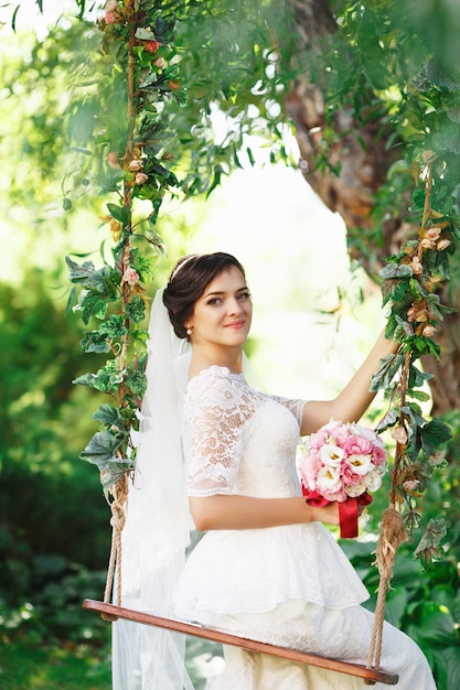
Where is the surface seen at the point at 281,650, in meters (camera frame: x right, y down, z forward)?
(0.13, 0.79, 2.53)

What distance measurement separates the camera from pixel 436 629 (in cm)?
439

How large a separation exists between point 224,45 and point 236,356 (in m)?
1.25

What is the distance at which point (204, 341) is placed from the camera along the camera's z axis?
317 cm

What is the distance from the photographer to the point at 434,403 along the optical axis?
16.2ft

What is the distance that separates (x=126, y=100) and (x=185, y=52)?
919 millimetres

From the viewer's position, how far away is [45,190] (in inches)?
229

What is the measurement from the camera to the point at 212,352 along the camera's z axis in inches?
125

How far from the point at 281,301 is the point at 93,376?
394 inches

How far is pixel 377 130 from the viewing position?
187 inches

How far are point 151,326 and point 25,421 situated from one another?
17.6ft

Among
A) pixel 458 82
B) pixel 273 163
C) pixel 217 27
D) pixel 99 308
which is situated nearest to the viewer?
pixel 458 82

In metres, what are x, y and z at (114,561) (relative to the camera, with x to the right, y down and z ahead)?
(-0.34, 0.64, 2.89)

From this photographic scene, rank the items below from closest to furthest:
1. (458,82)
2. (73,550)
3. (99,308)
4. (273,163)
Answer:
(458,82), (99,308), (273,163), (73,550)

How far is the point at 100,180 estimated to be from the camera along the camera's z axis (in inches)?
121

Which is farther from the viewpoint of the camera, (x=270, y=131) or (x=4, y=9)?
(x=270, y=131)

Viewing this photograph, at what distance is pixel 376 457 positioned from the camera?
2689mm

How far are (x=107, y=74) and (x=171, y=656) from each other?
209 centimetres

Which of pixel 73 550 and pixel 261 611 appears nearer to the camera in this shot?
pixel 261 611

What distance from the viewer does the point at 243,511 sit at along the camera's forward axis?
2.81 metres

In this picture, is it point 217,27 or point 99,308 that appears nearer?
point 99,308

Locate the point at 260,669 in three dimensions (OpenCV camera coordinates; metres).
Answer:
(0.09, 0.96, 2.89)

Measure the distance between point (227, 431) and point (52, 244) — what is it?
22.6 ft
